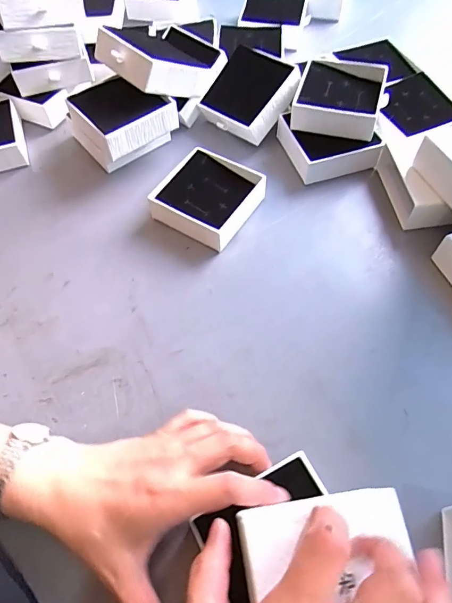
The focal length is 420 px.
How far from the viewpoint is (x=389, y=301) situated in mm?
395

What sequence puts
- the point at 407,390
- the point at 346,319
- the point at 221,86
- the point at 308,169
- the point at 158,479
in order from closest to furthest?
1. the point at 158,479
2. the point at 407,390
3. the point at 346,319
4. the point at 308,169
5. the point at 221,86

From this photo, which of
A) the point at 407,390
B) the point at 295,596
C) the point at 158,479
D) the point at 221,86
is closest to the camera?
the point at 295,596

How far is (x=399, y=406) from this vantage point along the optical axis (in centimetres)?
34.5

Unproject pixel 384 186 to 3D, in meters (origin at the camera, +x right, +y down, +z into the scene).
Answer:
(0.175, -0.127, 0.467)

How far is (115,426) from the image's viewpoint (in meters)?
0.34

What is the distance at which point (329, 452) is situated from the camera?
32.6cm

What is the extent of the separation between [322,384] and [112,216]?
28.0 centimetres

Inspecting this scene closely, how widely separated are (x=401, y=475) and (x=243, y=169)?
12.35 inches

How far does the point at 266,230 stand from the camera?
0.44m

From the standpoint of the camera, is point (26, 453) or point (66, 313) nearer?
point (26, 453)

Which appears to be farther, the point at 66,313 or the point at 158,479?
the point at 66,313

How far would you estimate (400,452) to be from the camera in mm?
326

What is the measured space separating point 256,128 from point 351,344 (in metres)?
0.27

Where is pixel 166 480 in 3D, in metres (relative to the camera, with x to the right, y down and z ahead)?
(-0.037, 0.112, 0.263)

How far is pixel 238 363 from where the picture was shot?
36.4 centimetres

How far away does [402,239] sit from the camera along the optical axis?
0.43m

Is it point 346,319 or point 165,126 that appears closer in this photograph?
point 346,319

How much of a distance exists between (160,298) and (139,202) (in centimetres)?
12.5

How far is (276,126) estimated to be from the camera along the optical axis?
499mm

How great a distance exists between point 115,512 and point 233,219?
10.89 inches

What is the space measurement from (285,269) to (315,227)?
0.07 meters

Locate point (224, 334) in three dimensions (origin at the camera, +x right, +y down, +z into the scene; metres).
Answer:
(-0.002, 0.030, 0.378)
